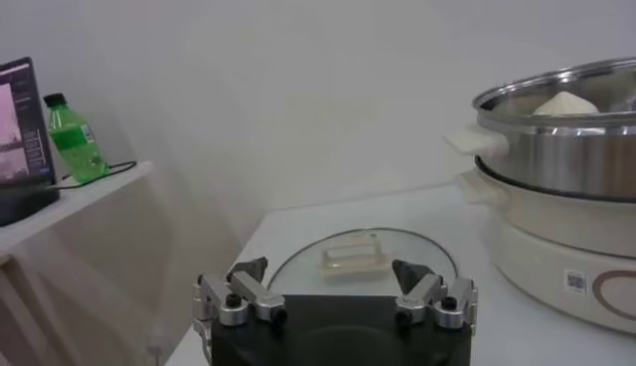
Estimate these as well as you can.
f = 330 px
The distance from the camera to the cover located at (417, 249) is 526 mm.
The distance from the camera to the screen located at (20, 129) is 665 mm.
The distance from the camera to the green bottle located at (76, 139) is 594 mm.
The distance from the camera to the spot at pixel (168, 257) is 949 mm.
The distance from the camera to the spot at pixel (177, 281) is 980 mm.
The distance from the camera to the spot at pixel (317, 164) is 752 mm.
